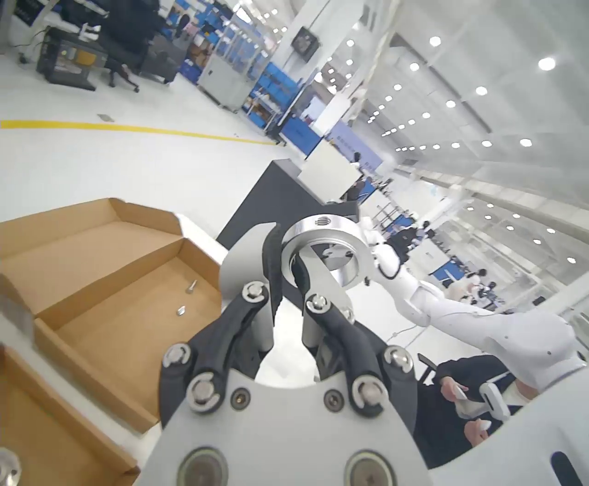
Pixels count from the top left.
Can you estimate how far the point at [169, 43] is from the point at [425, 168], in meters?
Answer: 7.550 m.
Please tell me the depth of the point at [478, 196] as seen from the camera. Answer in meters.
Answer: 6.123 m.
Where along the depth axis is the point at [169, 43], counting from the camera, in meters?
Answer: 3.188 m.
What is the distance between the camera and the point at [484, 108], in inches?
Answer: 197.0 in.
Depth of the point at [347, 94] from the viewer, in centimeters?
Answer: 634.2 cm.
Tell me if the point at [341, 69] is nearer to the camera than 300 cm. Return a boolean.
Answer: False
